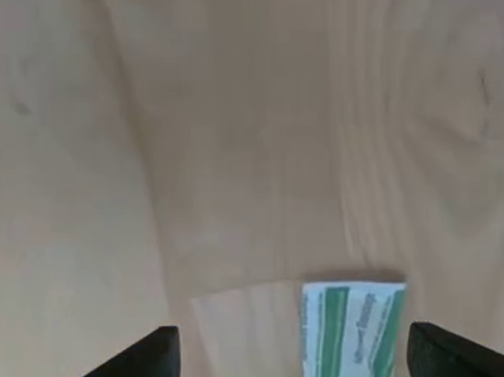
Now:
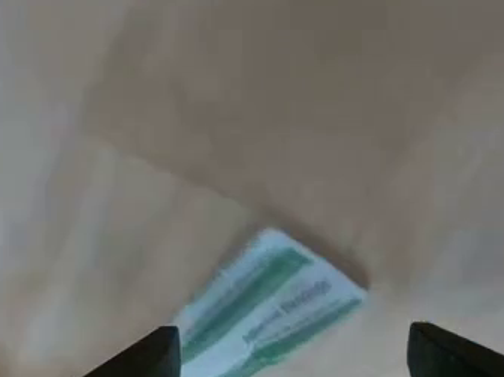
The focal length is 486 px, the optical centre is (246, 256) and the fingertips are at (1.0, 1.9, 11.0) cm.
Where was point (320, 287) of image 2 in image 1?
[370, 298]
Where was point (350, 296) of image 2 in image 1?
[394, 291]
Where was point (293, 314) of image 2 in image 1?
[370, 326]
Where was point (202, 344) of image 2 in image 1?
out of view
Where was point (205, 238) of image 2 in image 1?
[277, 313]
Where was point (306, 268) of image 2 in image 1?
[351, 291]
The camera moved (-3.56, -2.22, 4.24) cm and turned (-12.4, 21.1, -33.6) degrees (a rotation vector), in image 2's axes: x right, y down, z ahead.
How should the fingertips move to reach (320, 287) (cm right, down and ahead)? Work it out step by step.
Same point in image 1: (370, 298)
Lens distortion: small
With the camera's turn undone = (370, 298) rotated by (12.4, -21.1, 33.6) degrees = (185, 207)
Shift in x = 185 - 320 = -135 px
Pixels from centre = 185 - 246 = -61 px
Depth = (focal length · move right - pixels from centre · move ahead) / shift = (486 · (-3.56) - (-61) · 4.24) / (-135) = (-1730.16 - (-258.64)) / (-135) = -1471.52 / (-135) = 10.9 cm
Right of the camera = (x - centre x) · depth / focal length = (320 - 246) · 10.9 / 486 = 1.7 cm
Down from the camera = (y - centre y) · depth / focal length = (287 - 256) · 10.9 / 486 = 0.7 cm
From the fingertips = (right, down, depth) - fingertips = (1.7, 0.7, 10.9) - (1.0, 1.9, 11.0) = (0.7, -1.2, -0.1) cm
Would the fingertips close on that exact spot? maybe
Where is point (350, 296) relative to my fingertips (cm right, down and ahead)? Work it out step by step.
Same point in image 1: (394, 291)
Lens distortion: small
With the camera's turn undone = (394, 291) rotated by (12.4, -21.1, 33.6) degrees = (207, 214)
Shift in x = 207 - 350 = -143 px
Pixels from centre = 207 - 246 = -39 px
Depth = (focal length · move right - pixels from centre · move ahead) / shift = (486 · (-3.56) - (-39) · 4.24) / (-143) = (-1730.16 - (-165.36)) / (-143) = -1564.8 / (-143) = 10.9 cm
Right of the camera = (x - centre x) · depth / focal length = (350 - 246) · 10.9 / 486 = 2.3 cm
Down from the camera = (y - centre y) · depth / focal length = (296 - 256) · 10.9 / 486 = 0.9 cm
From the fingertips = (right, down, depth) - fingertips = (2.3, 0.9, 10.9) - (1.0, 1.9, 11.0) = (1.3, -1.0, -0.1) cm
Would the fingertips close on that exact spot? yes
